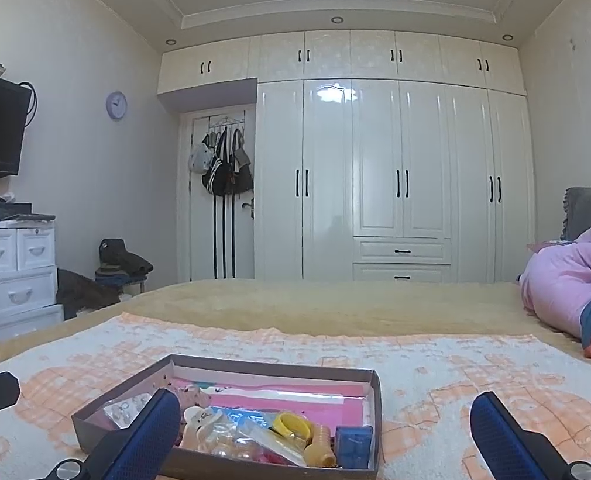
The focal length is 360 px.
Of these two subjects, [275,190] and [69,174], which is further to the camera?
[275,190]

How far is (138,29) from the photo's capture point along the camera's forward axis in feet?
8.466

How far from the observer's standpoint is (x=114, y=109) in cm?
247.3

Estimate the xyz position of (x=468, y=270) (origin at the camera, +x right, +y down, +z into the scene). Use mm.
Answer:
(1386, 217, 2642)

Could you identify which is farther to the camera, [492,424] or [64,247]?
[64,247]

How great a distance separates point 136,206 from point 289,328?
98.95 inches

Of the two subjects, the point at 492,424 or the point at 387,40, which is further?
the point at 387,40

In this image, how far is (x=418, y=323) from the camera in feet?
2.813

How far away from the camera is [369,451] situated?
0.260 metres

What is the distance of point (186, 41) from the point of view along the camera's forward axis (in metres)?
2.932

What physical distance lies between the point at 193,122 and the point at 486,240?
305.6 centimetres

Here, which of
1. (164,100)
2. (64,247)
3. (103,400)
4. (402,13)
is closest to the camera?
(103,400)

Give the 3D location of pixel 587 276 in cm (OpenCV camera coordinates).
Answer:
(71.5, 5.9, 67.0)

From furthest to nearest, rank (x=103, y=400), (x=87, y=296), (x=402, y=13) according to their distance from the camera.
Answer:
(x=402, y=13), (x=87, y=296), (x=103, y=400)

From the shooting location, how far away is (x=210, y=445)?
0.286 meters

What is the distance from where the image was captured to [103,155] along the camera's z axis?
2404 mm

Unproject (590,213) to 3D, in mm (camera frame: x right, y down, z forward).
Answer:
(1627, -224, 1515)

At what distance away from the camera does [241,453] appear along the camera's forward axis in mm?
273

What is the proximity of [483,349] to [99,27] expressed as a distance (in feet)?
10.007

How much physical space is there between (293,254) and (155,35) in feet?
7.889

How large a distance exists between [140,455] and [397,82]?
316.8cm

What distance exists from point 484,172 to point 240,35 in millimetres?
2474

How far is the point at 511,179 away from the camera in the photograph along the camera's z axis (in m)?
2.598
